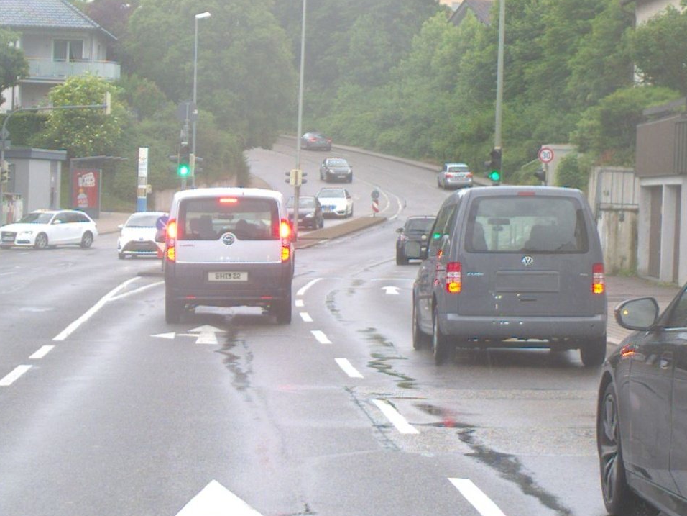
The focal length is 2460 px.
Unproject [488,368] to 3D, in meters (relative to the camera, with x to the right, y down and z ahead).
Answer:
(1.44, 1.09, 24.61)

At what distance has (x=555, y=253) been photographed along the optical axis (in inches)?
957

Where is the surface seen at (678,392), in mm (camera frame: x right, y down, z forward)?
(1143, 455, 8491)

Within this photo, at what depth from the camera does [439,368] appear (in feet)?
80.7

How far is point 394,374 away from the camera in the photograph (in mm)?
23286

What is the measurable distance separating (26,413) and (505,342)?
7.84m

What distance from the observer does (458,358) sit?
24630 millimetres

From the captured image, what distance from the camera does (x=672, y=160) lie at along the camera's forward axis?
57.0 metres

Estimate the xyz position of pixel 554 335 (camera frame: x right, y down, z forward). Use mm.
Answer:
(2057, 751, 24229)

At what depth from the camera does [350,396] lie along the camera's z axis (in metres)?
20.3

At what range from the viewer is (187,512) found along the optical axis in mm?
12429

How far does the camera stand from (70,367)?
77.8ft

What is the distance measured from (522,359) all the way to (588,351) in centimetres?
76

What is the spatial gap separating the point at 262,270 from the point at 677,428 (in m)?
24.6

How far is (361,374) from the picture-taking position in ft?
76.2
